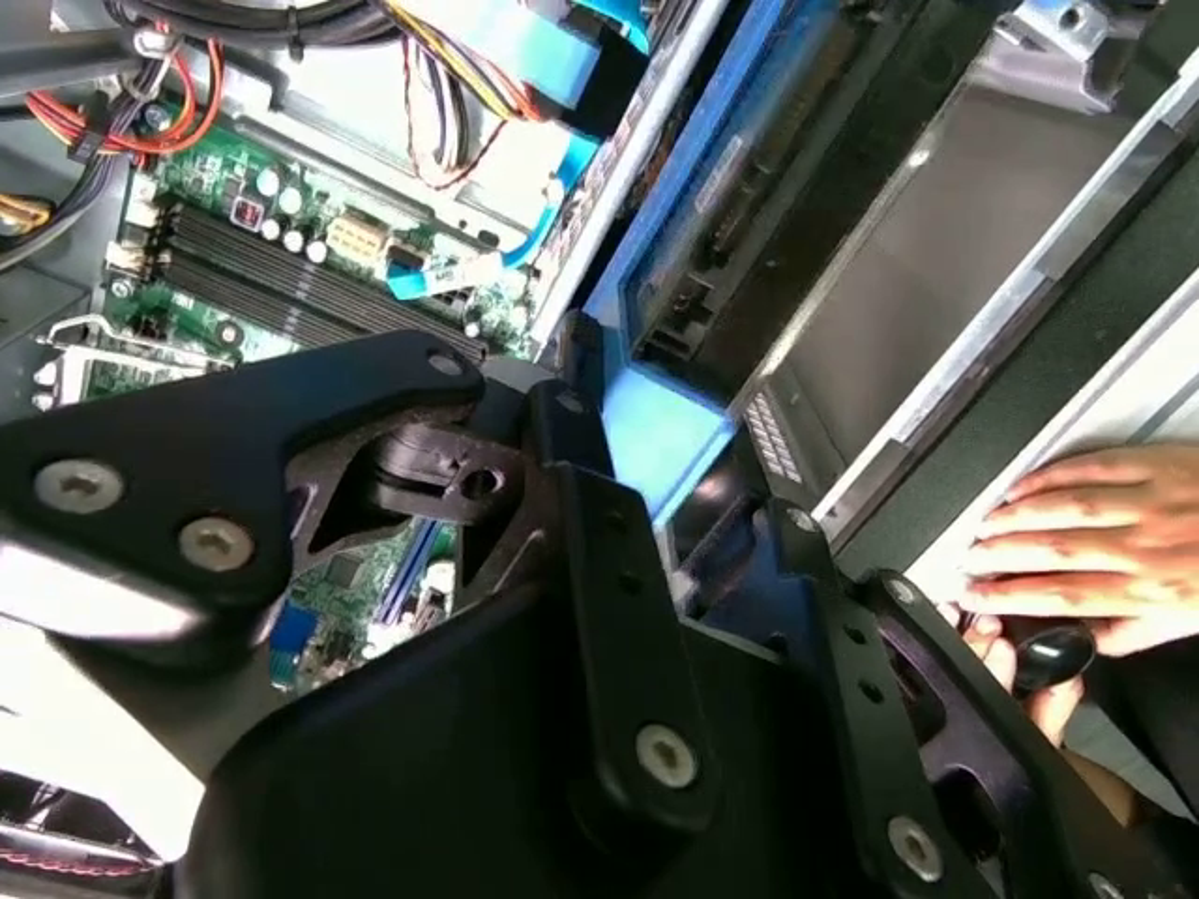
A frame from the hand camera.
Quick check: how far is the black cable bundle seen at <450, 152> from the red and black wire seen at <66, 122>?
around 5 inches
